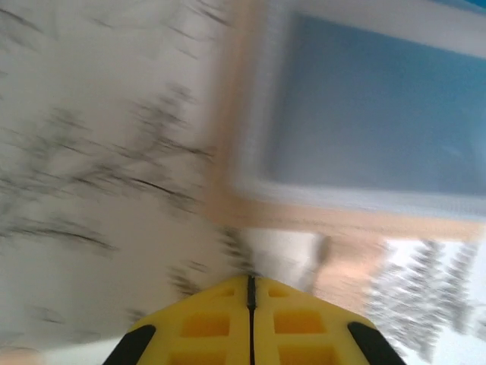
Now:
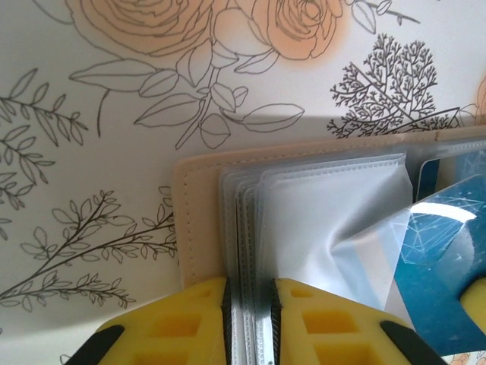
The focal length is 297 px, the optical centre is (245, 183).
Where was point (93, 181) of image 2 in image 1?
[50, 96]
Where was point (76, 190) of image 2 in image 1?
[31, 107]
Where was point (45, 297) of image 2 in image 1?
[12, 238]
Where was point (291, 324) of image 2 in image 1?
on the gripper
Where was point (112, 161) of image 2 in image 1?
[70, 71]
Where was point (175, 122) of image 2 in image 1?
[143, 22]
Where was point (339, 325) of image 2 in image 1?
on the gripper
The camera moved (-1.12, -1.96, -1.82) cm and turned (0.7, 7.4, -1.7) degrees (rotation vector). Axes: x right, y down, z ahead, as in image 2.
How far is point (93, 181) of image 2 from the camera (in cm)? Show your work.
Same point in image 1: (50, 96)
Lens distortion: small
Corrected for the turn = (50, 96) rotated by (-0.7, -7.4, 1.7) degrees = (-6, 84)
Disparity in x = -6 - 93 = -99 px
Pixels from centre = -6 - 245 = -251 px
Depth = (focal length * move right - pixels from centre * move ahead) / disparity = (297 * (-1.12) - (-251) * (-1.82)) / (-99) = (-332.64 - 456.82) / (-99) = -789.46 / (-99) = 8.0 cm
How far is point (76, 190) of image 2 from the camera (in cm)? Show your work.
Same point in image 1: (31, 107)
Lens distortion: small
Corrected for the turn = (31, 107) rotated by (-0.7, -7.4, 1.7) degrees = (-30, 95)
Disparity in x = -30 - 76 = -106 px
Pixels from centre = -30 - 245 = -275 px
Depth = (focal length * move right - pixels from centre * move ahead) / disparity = (297 * (-1.12) - (-275) * (-1.82)) / (-106) = (-332.64 - 500.5) / (-106) = -833.14 / (-106) = 7.9 cm
